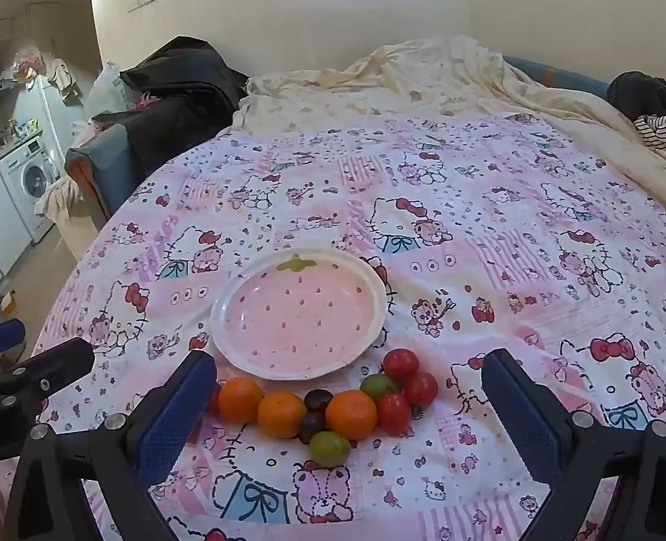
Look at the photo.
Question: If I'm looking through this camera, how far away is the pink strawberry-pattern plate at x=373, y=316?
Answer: around 346 mm

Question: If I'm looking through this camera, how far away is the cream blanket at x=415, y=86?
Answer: around 1166 mm

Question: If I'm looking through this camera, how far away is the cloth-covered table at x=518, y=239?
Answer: around 386 mm

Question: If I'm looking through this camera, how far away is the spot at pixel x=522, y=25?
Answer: around 934 mm

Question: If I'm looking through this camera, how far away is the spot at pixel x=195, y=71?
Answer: around 1030 mm

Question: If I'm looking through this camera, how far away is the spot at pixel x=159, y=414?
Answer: around 74 mm

